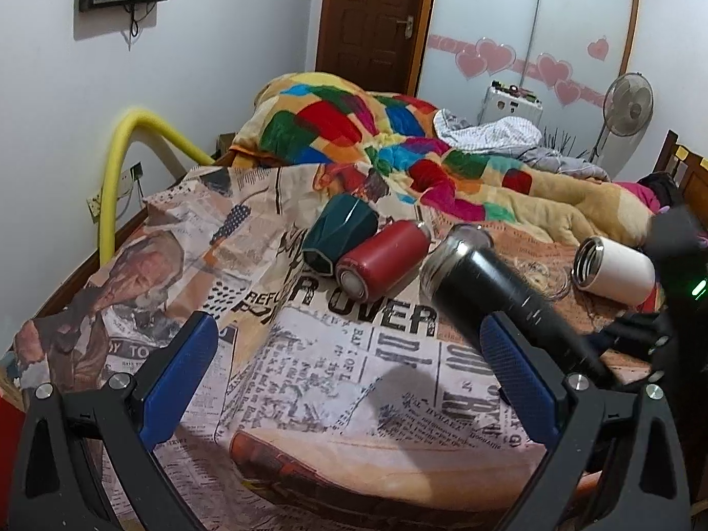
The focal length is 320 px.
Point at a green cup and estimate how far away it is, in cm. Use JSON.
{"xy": [339, 231], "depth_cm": 35.6}
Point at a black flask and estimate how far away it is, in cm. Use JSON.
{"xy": [498, 295], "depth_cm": 17.6}
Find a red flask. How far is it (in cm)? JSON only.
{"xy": [382, 257], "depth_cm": 33.6}
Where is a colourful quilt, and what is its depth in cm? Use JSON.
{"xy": [375, 131], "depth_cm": 91.9}
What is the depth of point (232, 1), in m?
1.34
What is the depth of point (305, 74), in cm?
101.3
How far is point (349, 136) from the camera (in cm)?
77.5
